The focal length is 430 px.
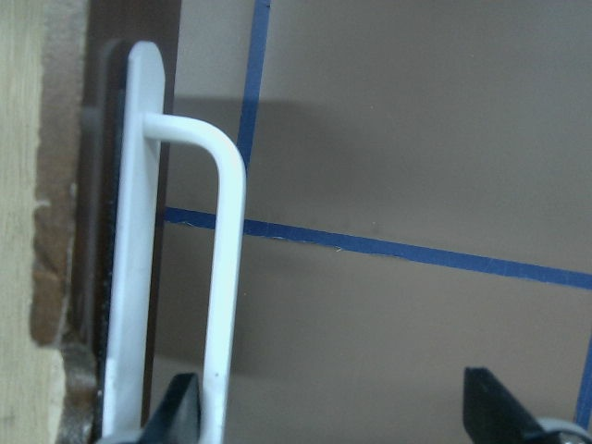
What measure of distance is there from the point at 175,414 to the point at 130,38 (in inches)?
4.38

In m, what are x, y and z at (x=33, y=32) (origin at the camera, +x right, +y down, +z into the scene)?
(-0.083, -0.058, 0.131)

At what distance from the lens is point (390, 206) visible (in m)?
0.273

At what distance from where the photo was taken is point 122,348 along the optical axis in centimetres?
12.6

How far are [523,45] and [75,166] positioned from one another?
264mm

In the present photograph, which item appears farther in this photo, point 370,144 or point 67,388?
point 370,144

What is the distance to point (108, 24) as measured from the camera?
120mm

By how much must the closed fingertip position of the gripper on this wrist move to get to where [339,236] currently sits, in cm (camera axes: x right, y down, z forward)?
(1.4, -4.9, 11.7)

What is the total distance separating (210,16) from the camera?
274 millimetres

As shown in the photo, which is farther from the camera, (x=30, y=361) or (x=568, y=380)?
(x=568, y=380)

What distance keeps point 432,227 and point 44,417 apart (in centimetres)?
22.3

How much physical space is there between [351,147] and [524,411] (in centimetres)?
18.8

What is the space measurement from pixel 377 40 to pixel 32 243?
0.228 meters

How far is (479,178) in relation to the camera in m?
0.269

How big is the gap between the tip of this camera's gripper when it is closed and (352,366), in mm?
128

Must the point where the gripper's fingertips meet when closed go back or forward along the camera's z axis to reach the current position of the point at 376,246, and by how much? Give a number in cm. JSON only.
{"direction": "forward", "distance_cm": 11.5}

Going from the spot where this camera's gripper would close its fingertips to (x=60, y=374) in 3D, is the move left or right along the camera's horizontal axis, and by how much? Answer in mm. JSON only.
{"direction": "left", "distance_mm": 79}

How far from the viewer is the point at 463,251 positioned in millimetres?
272

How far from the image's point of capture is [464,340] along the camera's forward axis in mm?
275

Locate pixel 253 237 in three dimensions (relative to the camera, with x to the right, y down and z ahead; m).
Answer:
(-0.031, 0.012, 0.280)

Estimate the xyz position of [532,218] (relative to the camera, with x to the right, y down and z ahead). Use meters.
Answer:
(0.145, 0.000, 0.268)

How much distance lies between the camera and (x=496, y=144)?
26.7 cm

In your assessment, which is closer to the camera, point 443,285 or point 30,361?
point 30,361

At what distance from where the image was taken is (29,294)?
0.120m

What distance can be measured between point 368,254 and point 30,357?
0.636 feet
